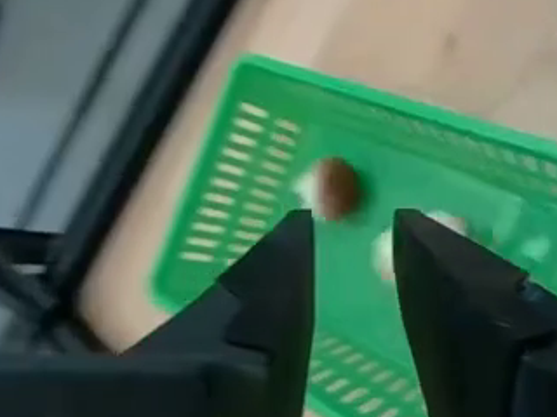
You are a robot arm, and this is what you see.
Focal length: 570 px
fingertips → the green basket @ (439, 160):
5.6 in
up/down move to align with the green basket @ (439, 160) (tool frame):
1.3 in down
